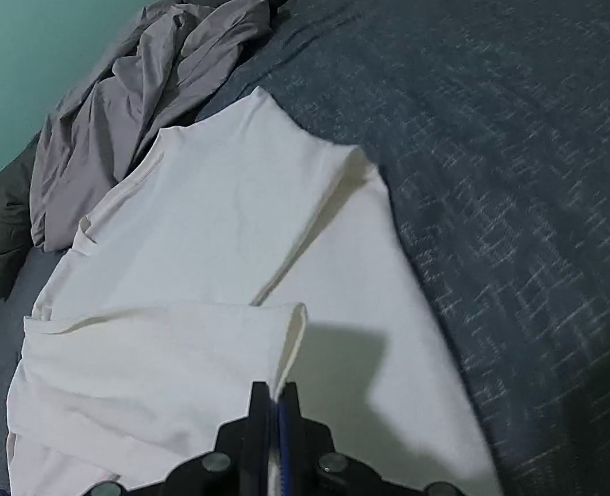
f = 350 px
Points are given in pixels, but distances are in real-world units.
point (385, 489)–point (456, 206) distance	130 mm.
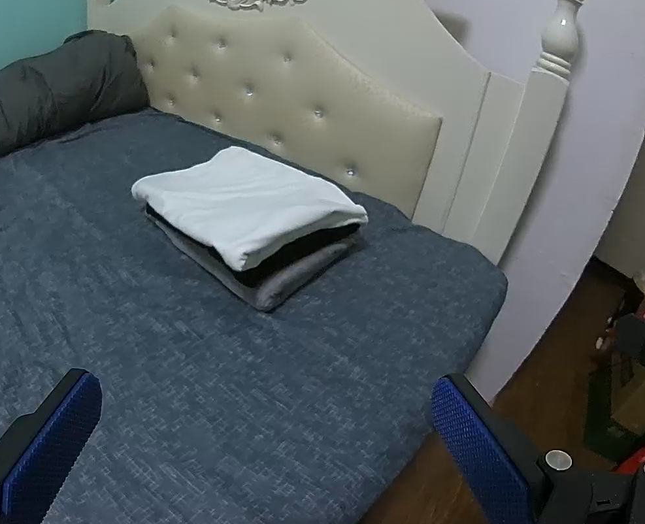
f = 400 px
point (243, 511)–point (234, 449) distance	71 mm.
